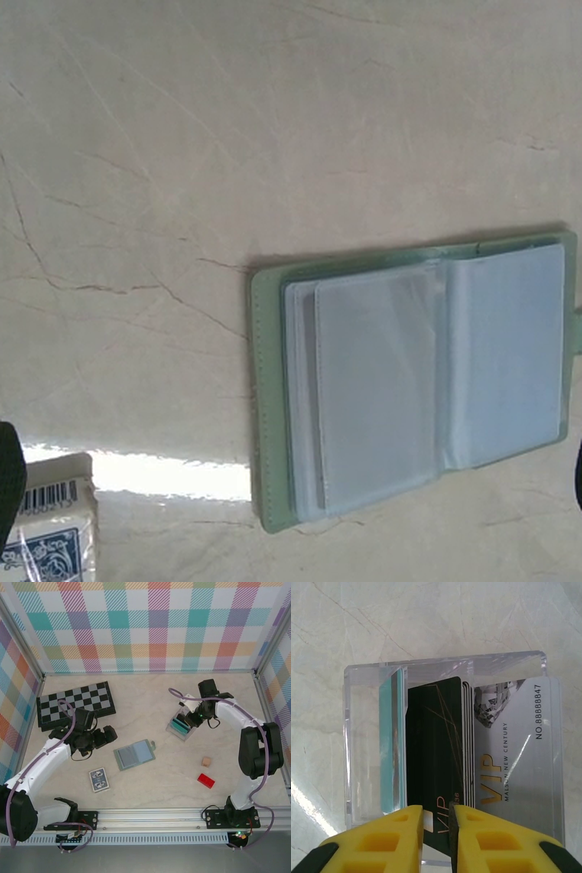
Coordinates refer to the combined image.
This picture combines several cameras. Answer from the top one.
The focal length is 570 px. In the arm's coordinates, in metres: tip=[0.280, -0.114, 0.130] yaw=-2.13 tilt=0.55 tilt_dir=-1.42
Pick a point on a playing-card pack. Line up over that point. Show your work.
Playing-card pack: pixel (55, 536)
Where the gripper would land: (158, 313)
Offset right in the image ~ -0.038 m
Offset up in the image ~ -0.062 m
Image right, in the arm's axes = (cos(yaw), sin(yaw)) = (cos(-2.13), sin(-2.13)) = (-0.531, -0.848)
Image up, in the arm's axes = (-sin(yaw), cos(yaw)) = (0.848, -0.531)
Move = offset right * image right + offset up * image up = -0.038 * (-0.531, -0.848) + (-0.062) * (0.848, -0.531) = (-0.032, 0.065) m
Goal = tip + move = (0.280, -0.114) + (-0.032, 0.065) = (0.248, -0.049) m
Length of the move = sqrt((-0.032)**2 + 0.065**2) = 0.072 m
Lined up before the move (within 0.02 m)? 0.072 >= 0.02, so no
